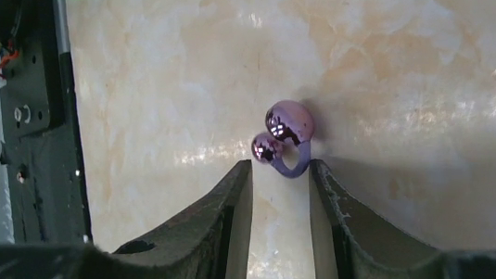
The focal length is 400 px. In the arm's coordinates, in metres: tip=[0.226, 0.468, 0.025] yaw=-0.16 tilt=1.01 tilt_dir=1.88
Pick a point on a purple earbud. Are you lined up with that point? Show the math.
Purple earbud: pixel (287, 119)
Where the gripper would land if lowered vertically: (287, 167)
Offset right in the picture ≈ 0.004 m
Offset up in the picture ≈ 0.018 m
Picture right, in the arm's axes = (cos(yaw), sin(yaw)) = (cos(-0.16), sin(-0.16)) = (0.987, -0.159)
Picture up, in the arm's axes = (-sin(yaw), cos(yaw)) = (0.159, 0.987)
Move = offset right × picture right + offset up × picture up = 0.004 × (0.987, -0.159) + 0.018 × (0.159, 0.987) = (0.007, 0.017) m
Goal = tip + move = (0.226, 0.468) + (0.007, 0.017) = (0.233, 0.485) m
Distance to move = √(0.007² + 0.017²) = 0.018 m
Lined up (within 0.02 m)? 0.018 < 0.02, so yes
